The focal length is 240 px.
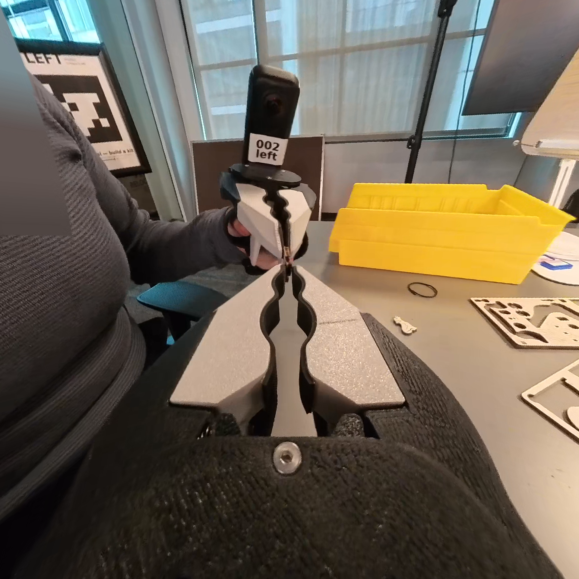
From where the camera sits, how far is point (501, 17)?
89.3cm

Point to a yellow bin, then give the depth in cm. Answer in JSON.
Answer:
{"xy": [438, 238], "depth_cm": 35.0}

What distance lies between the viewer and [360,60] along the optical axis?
2.13 metres

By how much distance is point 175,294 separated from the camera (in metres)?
0.51

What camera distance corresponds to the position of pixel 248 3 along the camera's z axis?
2.12m

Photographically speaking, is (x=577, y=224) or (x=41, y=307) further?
(x=577, y=224)

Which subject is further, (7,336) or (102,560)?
(7,336)

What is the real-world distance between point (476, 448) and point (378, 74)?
294.8 cm

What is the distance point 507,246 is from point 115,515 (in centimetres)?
44.3

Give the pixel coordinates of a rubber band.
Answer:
(422, 289)

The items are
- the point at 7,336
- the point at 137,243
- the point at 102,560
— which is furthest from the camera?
the point at 137,243

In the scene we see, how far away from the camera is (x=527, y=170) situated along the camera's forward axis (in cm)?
209.4

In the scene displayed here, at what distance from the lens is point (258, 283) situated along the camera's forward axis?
0.12m

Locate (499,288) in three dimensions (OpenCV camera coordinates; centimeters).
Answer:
(30.5, -0.2, 35.3)

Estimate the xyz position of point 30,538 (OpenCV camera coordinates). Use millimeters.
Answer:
(-222, 213, 208)

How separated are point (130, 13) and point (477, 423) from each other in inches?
135.11

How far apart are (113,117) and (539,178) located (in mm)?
2842

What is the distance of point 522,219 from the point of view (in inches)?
11.91

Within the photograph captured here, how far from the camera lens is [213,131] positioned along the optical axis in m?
2.76
